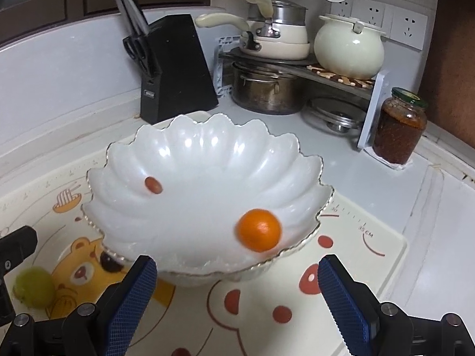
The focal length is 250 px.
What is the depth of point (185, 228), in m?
0.29
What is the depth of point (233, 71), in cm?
59.3
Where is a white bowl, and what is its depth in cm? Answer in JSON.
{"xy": [216, 169], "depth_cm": 38.0}
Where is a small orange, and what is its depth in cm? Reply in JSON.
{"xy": [258, 230], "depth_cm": 25.8}
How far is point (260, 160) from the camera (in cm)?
37.3
